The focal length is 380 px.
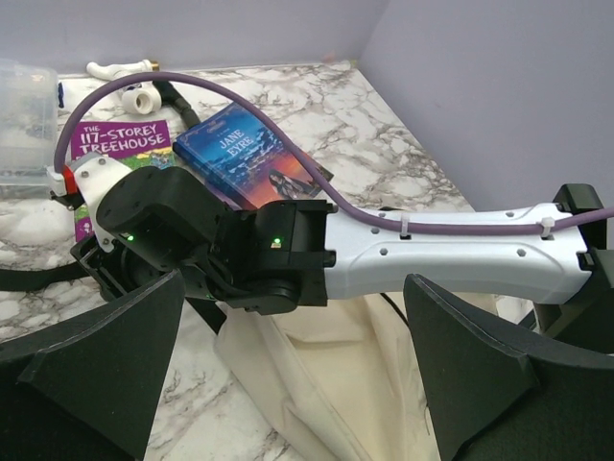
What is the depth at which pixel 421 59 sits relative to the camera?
854mm

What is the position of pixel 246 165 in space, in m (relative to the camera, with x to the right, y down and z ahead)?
(-0.098, -0.106, 0.572)

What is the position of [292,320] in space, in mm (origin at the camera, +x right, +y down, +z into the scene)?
(-22, 103, 457)

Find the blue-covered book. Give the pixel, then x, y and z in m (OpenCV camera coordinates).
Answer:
[245,158], at (-0.100, -0.117, 0.578)

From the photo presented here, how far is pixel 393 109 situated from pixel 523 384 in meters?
0.963

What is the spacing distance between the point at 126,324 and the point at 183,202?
0.537 feet

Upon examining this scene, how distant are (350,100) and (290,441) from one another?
0.712 metres

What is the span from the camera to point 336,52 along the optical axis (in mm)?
912

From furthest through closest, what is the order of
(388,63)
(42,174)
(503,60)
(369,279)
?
(388,63) → (503,60) → (42,174) → (369,279)

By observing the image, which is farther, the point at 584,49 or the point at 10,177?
the point at 584,49

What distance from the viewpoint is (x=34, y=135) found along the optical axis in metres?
0.485

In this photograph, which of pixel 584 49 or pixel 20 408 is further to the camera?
pixel 584 49

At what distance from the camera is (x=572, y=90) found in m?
0.662

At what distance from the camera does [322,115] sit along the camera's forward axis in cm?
79.2

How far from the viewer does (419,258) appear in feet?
0.882

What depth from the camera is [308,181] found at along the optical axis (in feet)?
1.975

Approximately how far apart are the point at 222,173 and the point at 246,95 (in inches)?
10.07

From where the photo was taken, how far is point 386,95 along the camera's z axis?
3.126 ft
